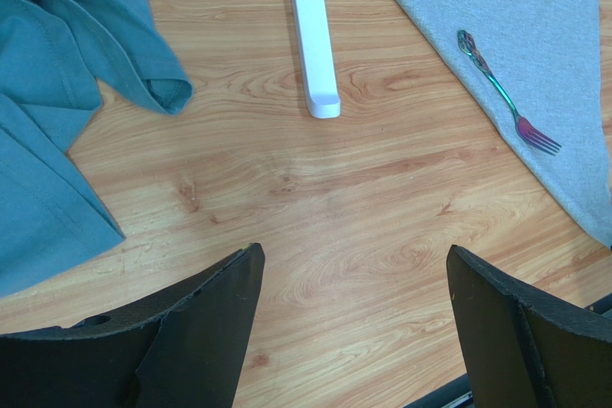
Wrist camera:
TCP to the cloth at pixel column 63, row 41 along tool axis = 7.7 in.
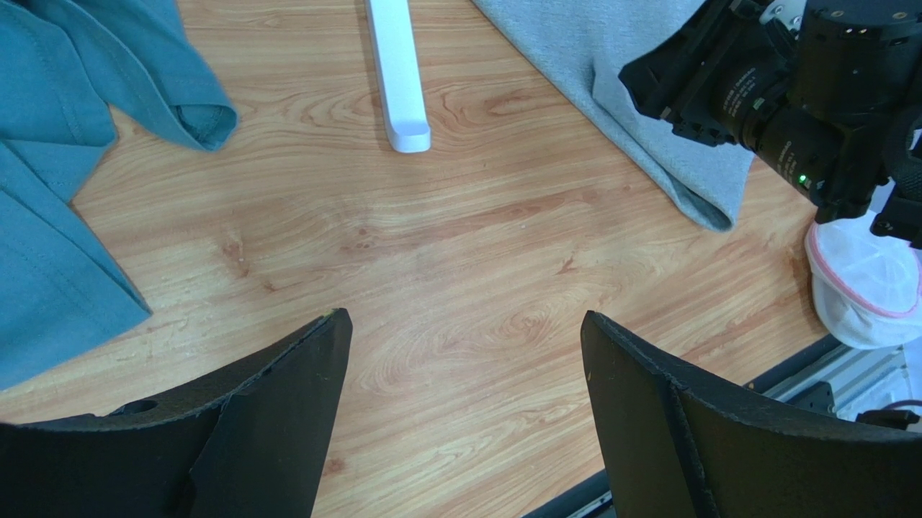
TCP to the cloth at pixel column 97, row 52 along tool axis = 7.4 in.
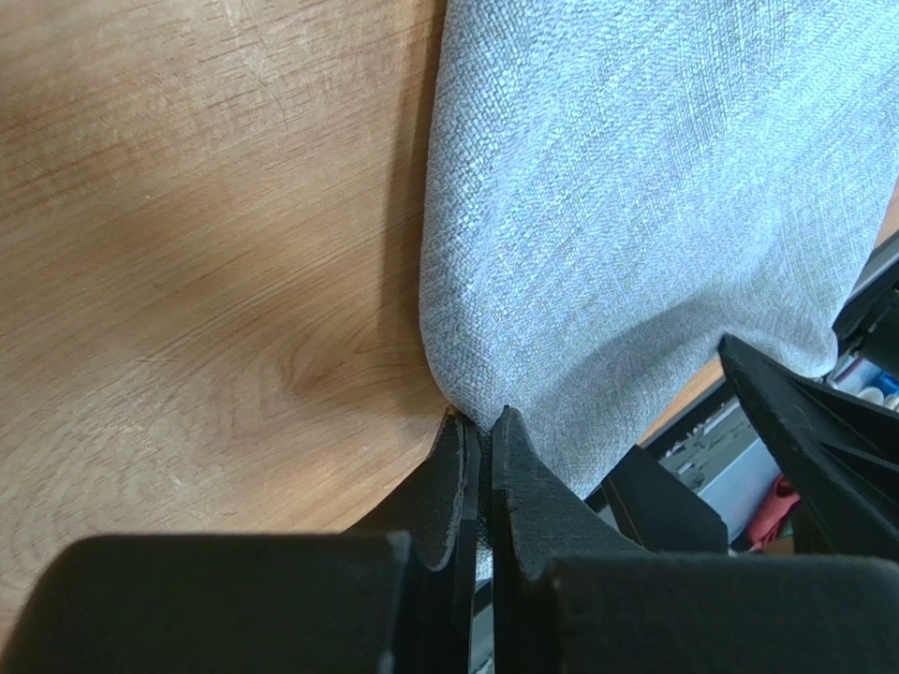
TCP to the cloth at pixel column 670, row 137 along tool axis = 2.1 in.
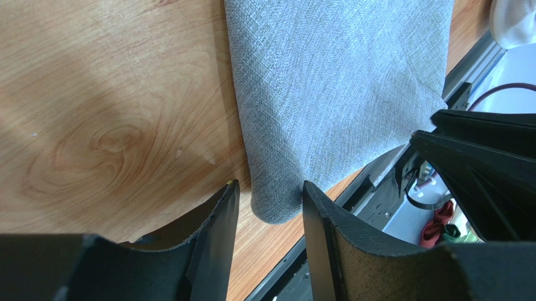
TCP to the cloth at pixel column 339, row 59 along tool axis = 2.6 in.
